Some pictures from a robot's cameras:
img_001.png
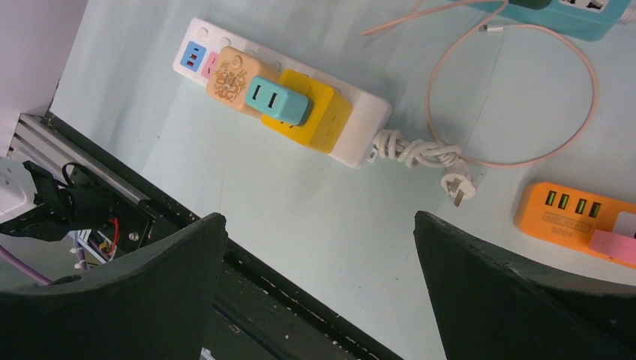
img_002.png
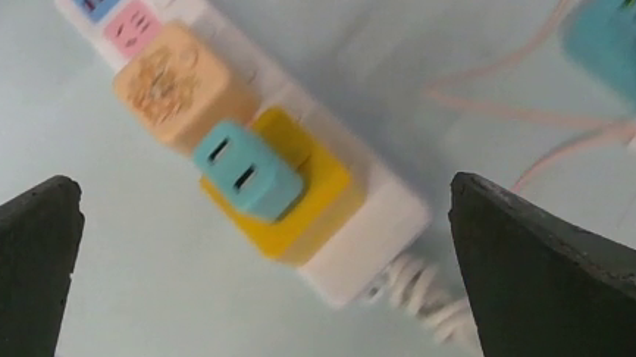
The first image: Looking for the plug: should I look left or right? right
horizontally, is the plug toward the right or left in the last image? left
